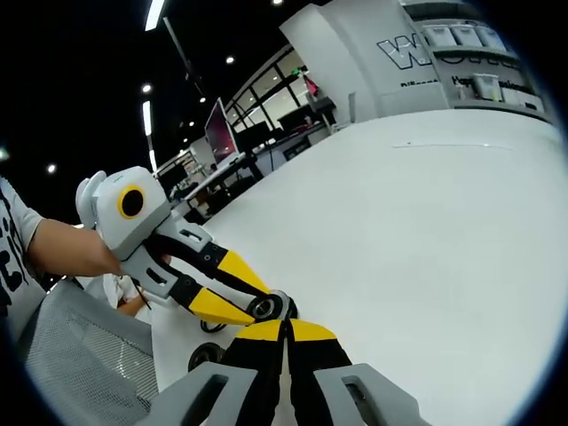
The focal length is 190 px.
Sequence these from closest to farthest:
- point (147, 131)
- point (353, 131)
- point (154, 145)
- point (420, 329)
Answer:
1. point (420, 329)
2. point (353, 131)
3. point (147, 131)
4. point (154, 145)

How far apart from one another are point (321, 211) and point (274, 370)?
0.23 m

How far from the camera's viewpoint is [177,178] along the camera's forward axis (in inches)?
112.56

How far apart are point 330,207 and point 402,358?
0.712 ft

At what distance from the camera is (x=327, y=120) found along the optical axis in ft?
6.85

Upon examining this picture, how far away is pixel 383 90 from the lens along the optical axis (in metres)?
1.44

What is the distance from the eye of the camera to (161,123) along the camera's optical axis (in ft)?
8.96

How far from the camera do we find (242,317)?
121 millimetres

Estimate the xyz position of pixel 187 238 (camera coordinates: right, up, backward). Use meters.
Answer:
(-0.092, -0.011, -0.159)

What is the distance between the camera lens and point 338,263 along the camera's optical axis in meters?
0.17

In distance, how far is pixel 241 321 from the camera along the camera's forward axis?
0.394ft

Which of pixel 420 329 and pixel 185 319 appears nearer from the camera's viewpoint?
pixel 420 329

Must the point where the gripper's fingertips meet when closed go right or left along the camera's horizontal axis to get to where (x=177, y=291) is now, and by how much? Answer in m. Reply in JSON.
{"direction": "left", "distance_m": 0.088}

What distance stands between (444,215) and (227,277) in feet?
0.70

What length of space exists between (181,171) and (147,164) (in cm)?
190.7

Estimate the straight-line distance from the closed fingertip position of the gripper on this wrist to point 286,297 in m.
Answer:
0.01

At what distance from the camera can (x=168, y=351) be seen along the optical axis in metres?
0.16

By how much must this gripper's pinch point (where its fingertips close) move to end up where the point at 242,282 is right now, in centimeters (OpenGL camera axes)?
(-3.9, 1.6, -1.8)

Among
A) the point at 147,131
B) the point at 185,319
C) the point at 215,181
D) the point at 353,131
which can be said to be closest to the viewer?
the point at 185,319

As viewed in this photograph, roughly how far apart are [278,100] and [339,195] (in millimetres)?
3788

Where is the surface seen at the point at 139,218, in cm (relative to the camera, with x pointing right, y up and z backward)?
(-12.7, 0.7, -12.7)

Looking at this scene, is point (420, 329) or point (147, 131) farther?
point (147, 131)

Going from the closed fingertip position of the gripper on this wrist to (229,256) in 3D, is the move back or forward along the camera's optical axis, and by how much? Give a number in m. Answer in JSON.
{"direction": "forward", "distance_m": 0.028}

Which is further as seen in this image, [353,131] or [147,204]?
[353,131]

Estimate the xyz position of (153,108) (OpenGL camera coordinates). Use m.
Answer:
(-2.237, 1.980, -2.103)

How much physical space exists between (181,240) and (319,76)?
2536 mm

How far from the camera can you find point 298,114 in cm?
254.4
